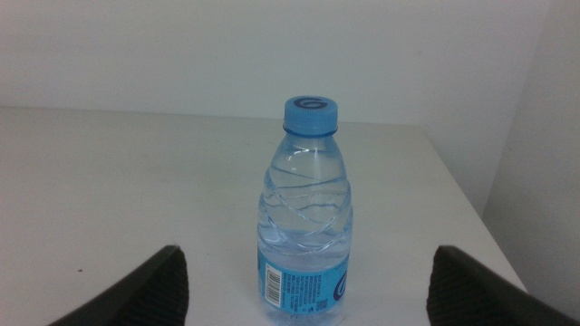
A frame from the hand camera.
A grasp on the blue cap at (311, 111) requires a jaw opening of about 2.9 centimetres.
